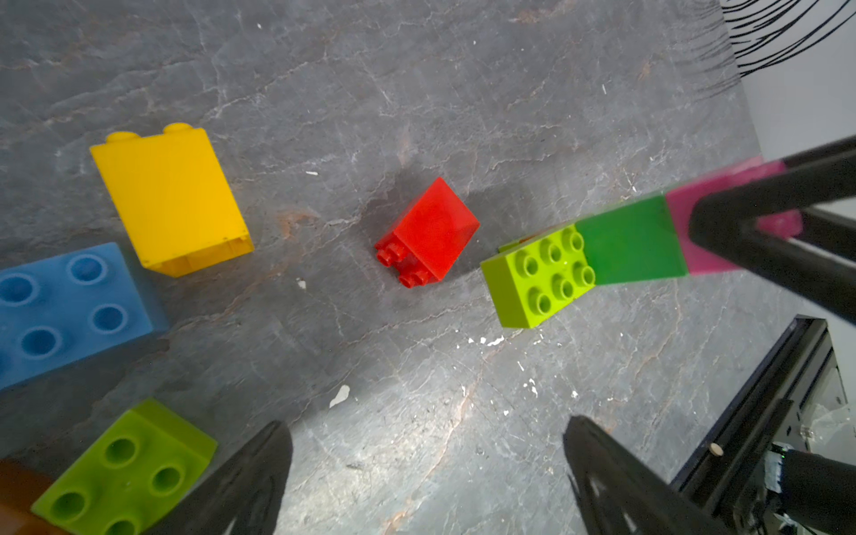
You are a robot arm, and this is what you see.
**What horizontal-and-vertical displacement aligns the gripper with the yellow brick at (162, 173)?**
left: 8.8 cm and up: 7.0 cm

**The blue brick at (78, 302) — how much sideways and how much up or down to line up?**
left: 11.1 cm and up: 3.6 cm

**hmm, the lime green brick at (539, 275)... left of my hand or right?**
right

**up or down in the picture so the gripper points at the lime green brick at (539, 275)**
up

